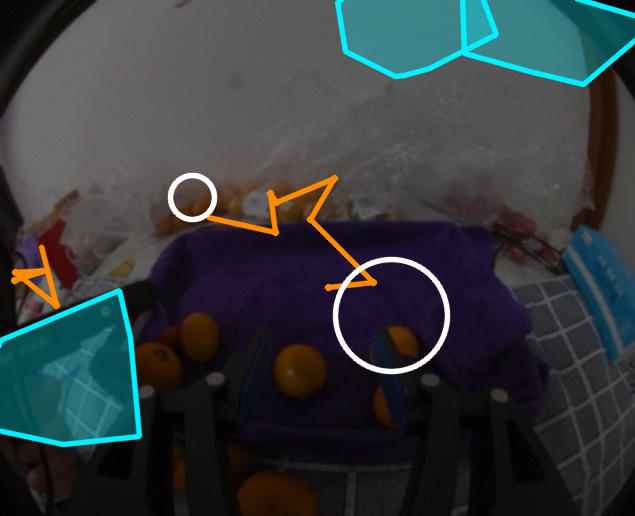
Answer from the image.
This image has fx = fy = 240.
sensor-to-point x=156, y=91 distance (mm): 311
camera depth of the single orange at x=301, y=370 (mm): 131
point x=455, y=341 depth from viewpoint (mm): 161
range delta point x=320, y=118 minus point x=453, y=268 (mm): 83
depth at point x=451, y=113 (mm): 150
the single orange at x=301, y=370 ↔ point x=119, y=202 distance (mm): 340
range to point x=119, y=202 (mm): 250
